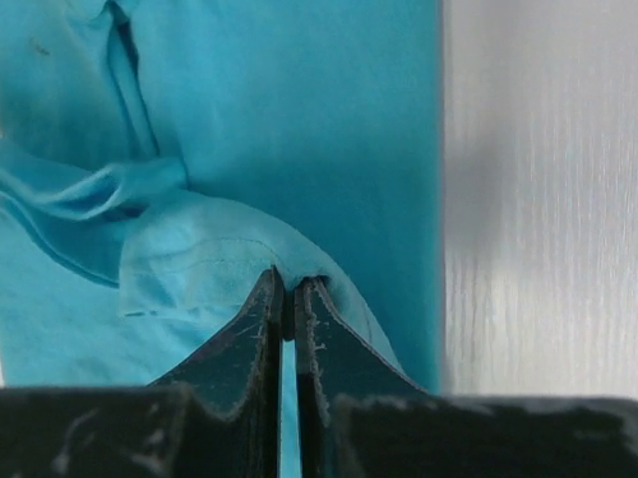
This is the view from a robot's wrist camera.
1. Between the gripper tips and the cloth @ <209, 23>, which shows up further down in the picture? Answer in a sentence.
In the picture, the gripper tips appear further down.
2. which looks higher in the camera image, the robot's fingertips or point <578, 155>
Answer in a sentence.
Point <578, 155> is higher in the camera image.
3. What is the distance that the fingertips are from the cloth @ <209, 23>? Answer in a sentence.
The cloth @ <209, 23> is 10.2 cm away.
